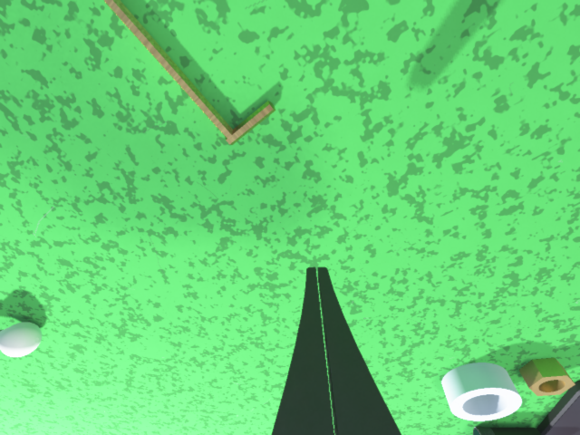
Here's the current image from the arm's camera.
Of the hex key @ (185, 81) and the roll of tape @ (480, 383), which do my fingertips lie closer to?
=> The hex key
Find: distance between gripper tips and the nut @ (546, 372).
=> 0.204 metres
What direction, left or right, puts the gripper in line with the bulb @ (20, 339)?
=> Left
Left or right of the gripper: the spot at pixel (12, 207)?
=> Left
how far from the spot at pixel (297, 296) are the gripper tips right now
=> 0.073 metres
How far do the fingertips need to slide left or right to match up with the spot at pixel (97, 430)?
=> 0.226 metres left
